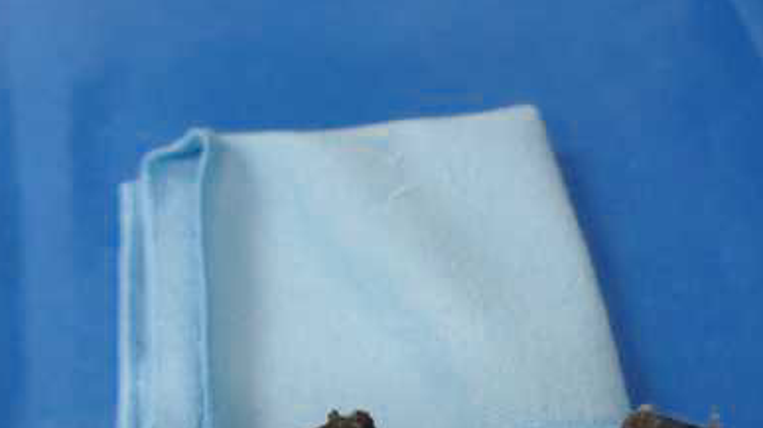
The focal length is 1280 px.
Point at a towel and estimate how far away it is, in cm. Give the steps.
Pixel: (395, 273)
Edge pixels: (121, 347), (606, 314)
Size in the image = sqrt((606 - 121)^2 + (347 - 314)^2) = 486 px
Actual size ≈ 14.8 cm
Depth = focal length * actual size / size in the image = 1280 * 14.8 / 486 = 39.0 cm
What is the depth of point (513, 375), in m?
0.368
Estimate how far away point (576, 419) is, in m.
0.359
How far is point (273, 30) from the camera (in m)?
0.505
